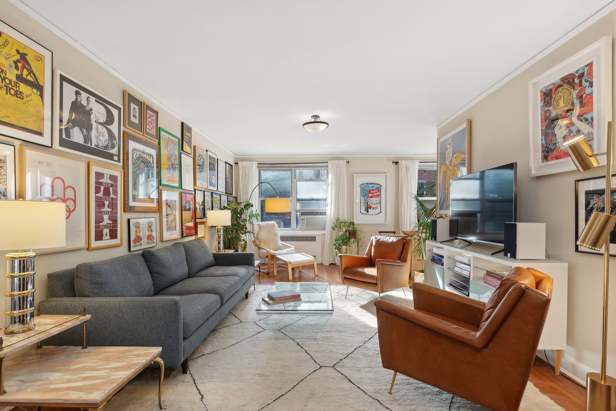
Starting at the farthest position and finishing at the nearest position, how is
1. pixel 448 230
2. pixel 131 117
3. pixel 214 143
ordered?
1. pixel 214 143
2. pixel 448 230
3. pixel 131 117

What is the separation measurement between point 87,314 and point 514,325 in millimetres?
2513

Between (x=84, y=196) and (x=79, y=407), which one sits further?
(x=84, y=196)

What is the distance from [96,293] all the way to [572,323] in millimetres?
3534

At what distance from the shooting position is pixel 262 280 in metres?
5.51

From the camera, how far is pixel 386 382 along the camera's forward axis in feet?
7.30

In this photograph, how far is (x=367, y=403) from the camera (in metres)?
1.97

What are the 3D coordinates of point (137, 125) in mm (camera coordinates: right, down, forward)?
(-1806, -850, 3281)

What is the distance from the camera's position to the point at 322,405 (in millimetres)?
1946

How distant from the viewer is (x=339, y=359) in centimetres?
257

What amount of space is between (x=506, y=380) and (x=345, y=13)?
2390 millimetres

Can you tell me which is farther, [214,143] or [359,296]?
[214,143]

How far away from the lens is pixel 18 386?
5.03 ft

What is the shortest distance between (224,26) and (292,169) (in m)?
5.05

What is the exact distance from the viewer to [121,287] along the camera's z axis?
96.5 inches

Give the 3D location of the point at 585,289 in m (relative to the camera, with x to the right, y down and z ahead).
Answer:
(1.99, 0.60, 2.22)

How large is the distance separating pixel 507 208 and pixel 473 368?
5.33 ft

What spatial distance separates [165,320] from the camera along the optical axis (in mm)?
2111

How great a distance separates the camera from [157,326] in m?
2.11

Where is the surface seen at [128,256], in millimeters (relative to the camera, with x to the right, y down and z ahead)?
(-1624, 461, 2801)

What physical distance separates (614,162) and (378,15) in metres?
1.83

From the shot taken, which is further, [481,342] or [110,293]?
[110,293]

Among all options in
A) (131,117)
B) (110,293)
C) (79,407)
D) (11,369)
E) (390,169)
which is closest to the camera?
(79,407)
